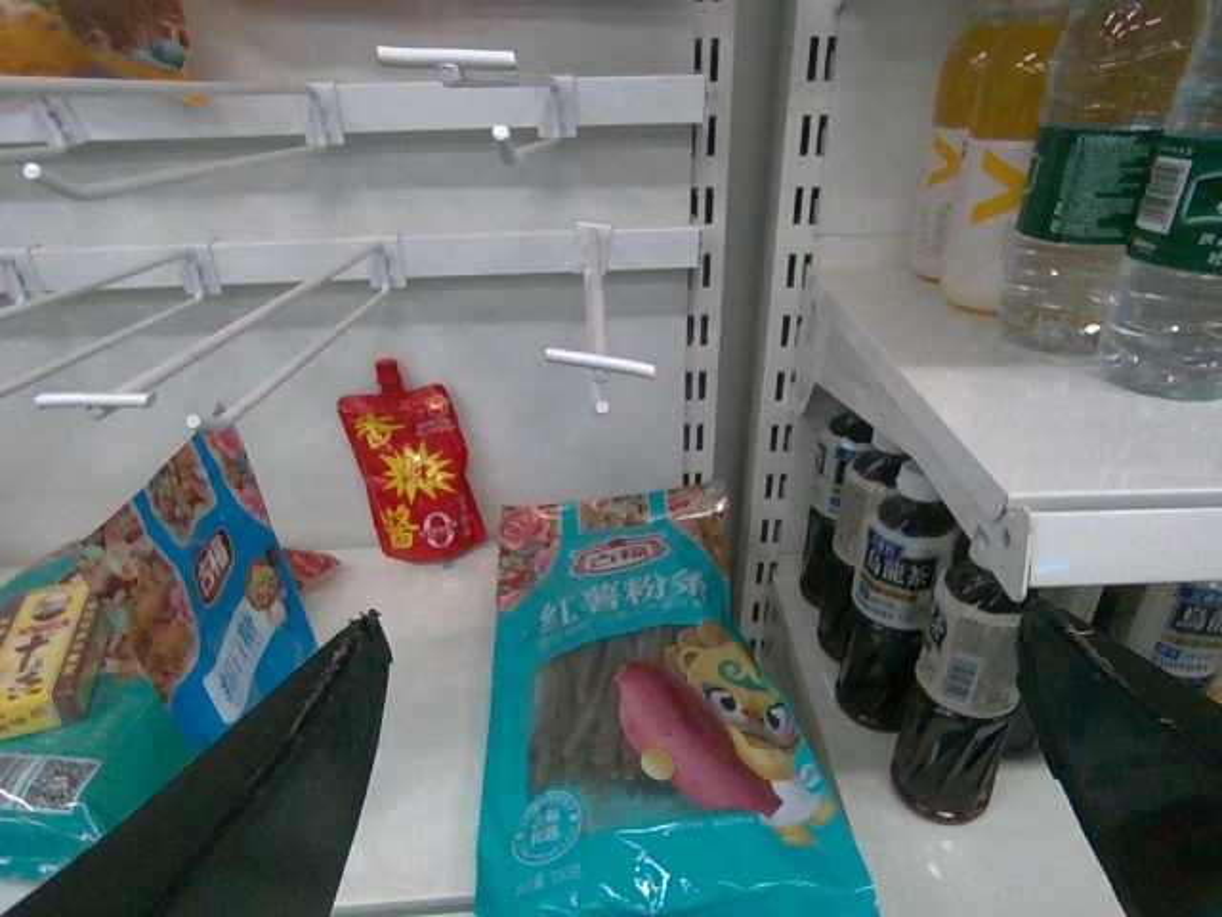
If you cut the picture in two and binned the half with the red pouch, which half, left or right, did you bin?
[1] right [2] left
[2]
Which way should the gripper drift, left or right, to bump into the red pouch?
[1] left [2] right
[1]
